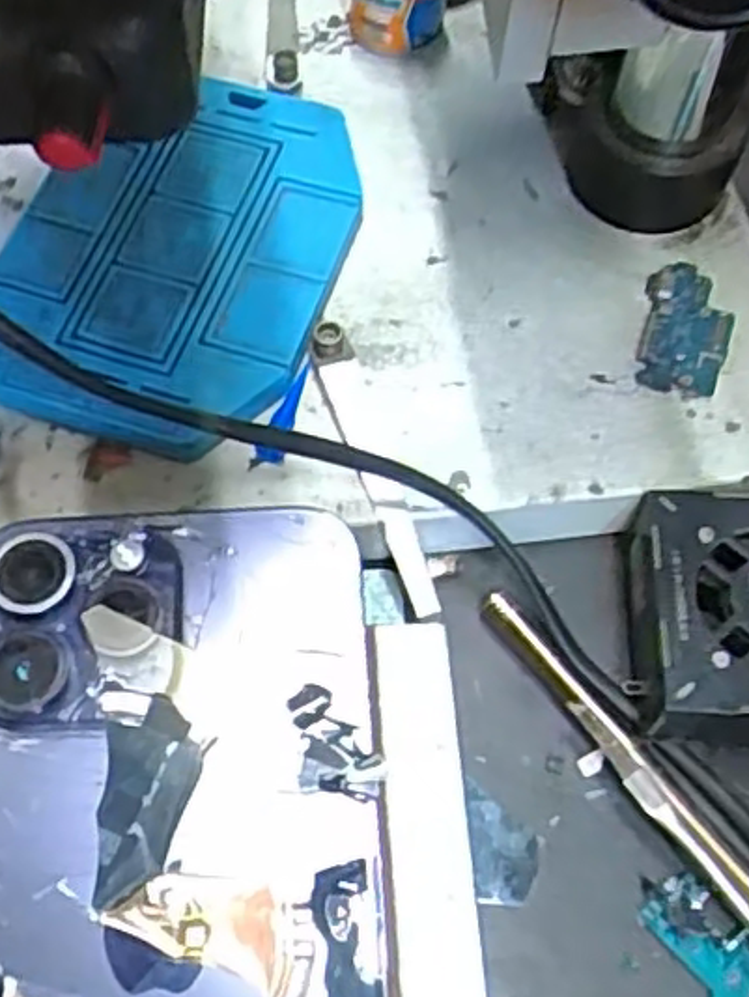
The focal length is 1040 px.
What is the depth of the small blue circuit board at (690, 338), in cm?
27.1
